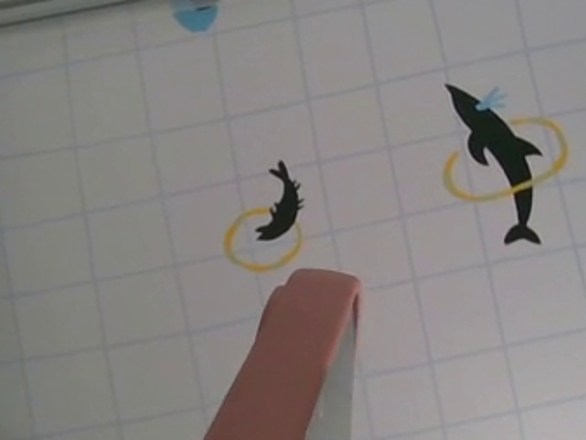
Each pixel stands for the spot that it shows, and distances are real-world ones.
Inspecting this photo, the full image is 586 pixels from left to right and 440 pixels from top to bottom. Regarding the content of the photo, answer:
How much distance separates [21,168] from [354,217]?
354mm

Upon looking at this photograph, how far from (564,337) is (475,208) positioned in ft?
0.529

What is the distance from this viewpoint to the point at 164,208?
717mm

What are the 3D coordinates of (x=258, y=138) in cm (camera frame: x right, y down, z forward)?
(-3.6, -8.5, 72.7)

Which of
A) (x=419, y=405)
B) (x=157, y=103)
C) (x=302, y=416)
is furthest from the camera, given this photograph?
(x=157, y=103)

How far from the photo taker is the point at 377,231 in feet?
2.342

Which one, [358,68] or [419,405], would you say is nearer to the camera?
[419,405]

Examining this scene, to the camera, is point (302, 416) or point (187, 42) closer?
point (302, 416)

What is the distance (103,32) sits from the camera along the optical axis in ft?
2.440

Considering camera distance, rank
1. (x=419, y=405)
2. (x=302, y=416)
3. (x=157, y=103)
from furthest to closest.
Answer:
(x=157, y=103) > (x=419, y=405) > (x=302, y=416)

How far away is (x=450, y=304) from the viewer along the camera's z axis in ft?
2.307

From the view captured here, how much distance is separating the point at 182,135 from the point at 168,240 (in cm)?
11.2

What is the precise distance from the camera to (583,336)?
2.292 ft

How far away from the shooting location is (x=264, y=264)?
0.709 meters

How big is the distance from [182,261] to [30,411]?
8.55 inches

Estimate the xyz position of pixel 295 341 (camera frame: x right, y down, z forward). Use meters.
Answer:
(0.000, 0.018, 0.101)

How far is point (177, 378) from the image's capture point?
2.269 ft

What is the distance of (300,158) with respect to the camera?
725 mm

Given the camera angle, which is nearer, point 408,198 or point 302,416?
point 302,416

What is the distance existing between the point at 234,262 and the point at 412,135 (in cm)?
23.0

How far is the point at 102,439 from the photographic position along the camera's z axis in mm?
682

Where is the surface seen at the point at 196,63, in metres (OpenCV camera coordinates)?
(-0.103, -0.166, 0.739)

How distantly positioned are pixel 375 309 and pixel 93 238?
30.3 cm
